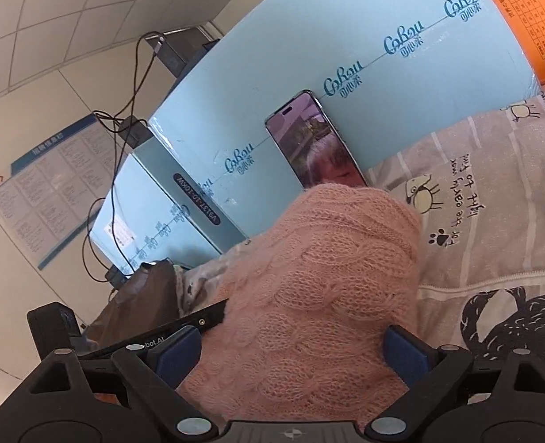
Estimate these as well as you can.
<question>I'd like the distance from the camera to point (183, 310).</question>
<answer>50.3 cm.</answer>
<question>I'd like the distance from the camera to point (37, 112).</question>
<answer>212.2 cm.</answer>
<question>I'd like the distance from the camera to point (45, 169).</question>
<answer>206.3 cm.</answer>
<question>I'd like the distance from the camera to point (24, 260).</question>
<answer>176.9 cm.</answer>
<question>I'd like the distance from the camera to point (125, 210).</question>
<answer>65.3 cm.</answer>
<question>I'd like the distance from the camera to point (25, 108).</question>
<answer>205.1 cm.</answer>
